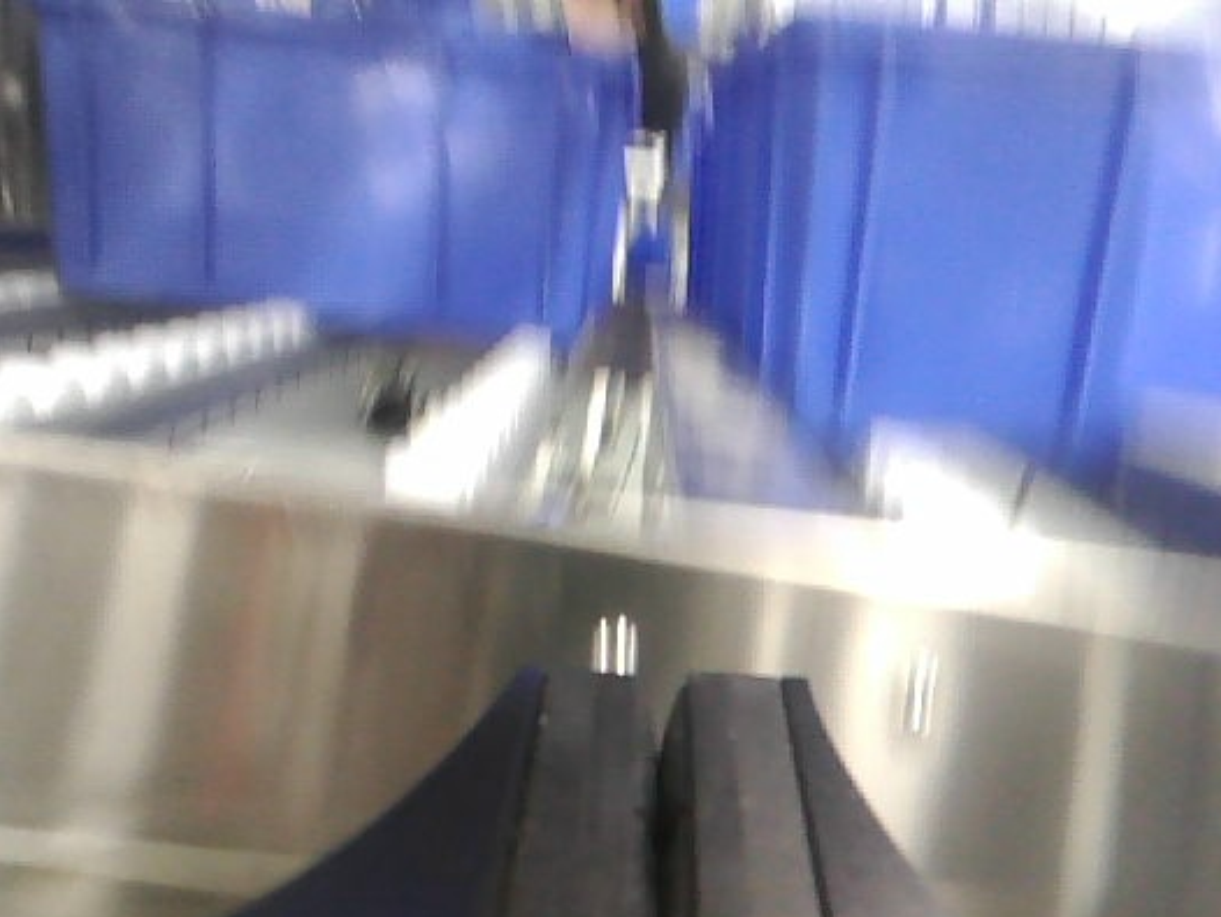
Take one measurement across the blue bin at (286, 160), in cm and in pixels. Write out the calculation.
Physical span ≈ 33.4 cm
Endpoints: (52, 145), (621, 182)
Span in the image = √((621 − 52)² + (182 − 145)²) = 570 px
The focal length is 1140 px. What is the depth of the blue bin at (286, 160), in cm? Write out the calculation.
Depth = focal length × physical span ÷ span in the image = 1140 × 33.4 ÷ 570 = 66.8 cm
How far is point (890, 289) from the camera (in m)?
0.467
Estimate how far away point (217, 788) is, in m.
0.222
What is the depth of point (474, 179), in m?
0.674
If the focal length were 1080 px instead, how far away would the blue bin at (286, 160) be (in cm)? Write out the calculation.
Depth = focal length × physical span ÷ span in the image = 1080 × 33.4 ÷ 570 = 63.3 cm
